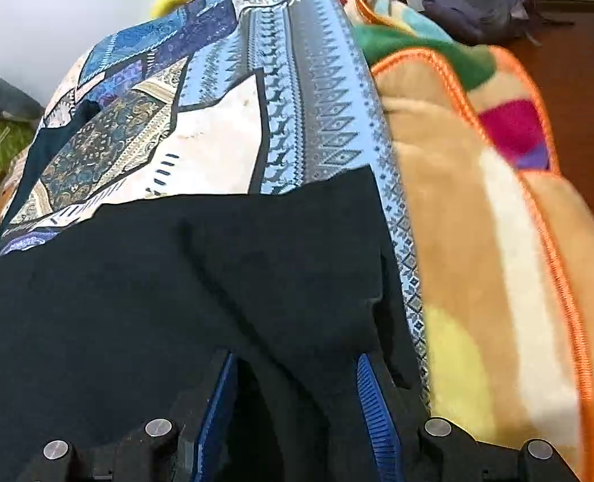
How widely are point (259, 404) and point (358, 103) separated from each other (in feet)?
0.64

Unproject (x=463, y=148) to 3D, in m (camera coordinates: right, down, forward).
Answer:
(0.097, -0.056, 0.186)

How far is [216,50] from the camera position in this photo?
1.146ft

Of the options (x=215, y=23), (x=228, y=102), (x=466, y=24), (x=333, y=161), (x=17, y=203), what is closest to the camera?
(x=333, y=161)

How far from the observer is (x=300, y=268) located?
0.16 metres

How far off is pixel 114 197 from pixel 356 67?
216mm

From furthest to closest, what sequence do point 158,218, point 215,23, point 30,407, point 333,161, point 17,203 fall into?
point 17,203
point 215,23
point 333,161
point 158,218
point 30,407

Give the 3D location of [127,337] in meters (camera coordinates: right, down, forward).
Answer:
(-0.081, 0.045, 0.150)

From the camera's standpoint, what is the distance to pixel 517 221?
152 mm

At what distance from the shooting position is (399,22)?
0.27 metres

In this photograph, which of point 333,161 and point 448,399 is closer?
point 448,399

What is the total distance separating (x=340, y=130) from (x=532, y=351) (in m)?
0.17

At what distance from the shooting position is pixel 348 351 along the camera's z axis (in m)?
0.13

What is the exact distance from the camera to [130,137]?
0.32 m

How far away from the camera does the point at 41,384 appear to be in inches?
5.15

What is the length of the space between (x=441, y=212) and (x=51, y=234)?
0.32 meters

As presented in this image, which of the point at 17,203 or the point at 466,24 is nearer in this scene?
the point at 17,203

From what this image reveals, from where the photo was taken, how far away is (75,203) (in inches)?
12.02

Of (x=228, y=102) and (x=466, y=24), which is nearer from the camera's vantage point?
(x=228, y=102)

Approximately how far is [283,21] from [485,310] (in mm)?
329

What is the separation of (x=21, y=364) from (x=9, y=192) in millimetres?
899

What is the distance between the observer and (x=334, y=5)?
298 millimetres

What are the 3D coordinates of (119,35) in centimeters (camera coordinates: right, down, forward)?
(-39.5, -48.0, 63.0)
